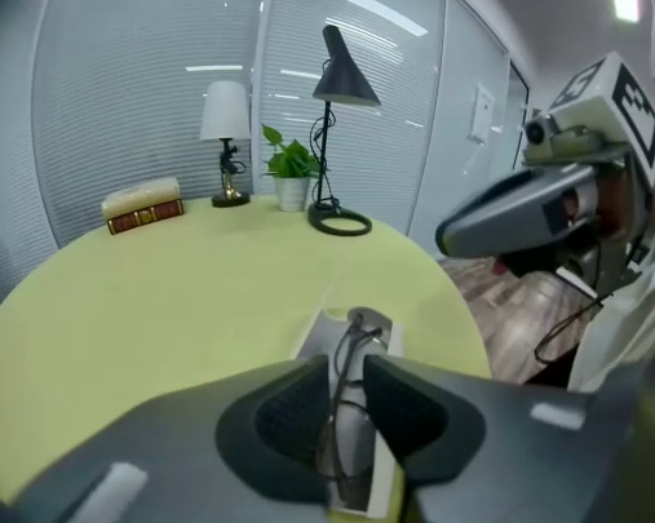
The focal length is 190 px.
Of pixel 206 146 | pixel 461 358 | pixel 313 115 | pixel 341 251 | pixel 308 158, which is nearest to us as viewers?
pixel 461 358

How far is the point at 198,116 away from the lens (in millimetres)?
601

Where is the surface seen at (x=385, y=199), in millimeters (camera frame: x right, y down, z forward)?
(374, -404, 1189)

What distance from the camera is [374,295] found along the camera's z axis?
252mm

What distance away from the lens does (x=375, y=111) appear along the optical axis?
871mm

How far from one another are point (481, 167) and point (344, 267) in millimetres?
2008

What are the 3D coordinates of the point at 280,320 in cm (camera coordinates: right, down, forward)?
(-5.2, 6.6, 20.9)

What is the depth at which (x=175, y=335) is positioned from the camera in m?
0.176

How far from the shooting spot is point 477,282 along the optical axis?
4.621 ft

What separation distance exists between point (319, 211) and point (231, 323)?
37.3 cm

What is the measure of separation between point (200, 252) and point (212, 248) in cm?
2.3

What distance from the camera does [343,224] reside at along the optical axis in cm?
48.0

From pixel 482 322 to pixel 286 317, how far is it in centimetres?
136.7

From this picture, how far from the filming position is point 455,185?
1365mm

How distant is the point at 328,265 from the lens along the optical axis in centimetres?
31.1

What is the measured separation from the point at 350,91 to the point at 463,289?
155.1 centimetres

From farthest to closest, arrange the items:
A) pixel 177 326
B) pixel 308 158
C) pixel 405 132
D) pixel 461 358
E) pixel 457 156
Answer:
pixel 457 156 > pixel 405 132 > pixel 308 158 > pixel 177 326 > pixel 461 358

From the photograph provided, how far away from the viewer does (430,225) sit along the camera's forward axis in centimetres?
146.6

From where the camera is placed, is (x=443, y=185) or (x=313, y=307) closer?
(x=313, y=307)

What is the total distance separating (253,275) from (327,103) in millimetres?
414

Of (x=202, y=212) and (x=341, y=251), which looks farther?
(x=202, y=212)

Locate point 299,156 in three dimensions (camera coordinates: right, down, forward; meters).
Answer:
(-0.077, -0.274, 0.471)
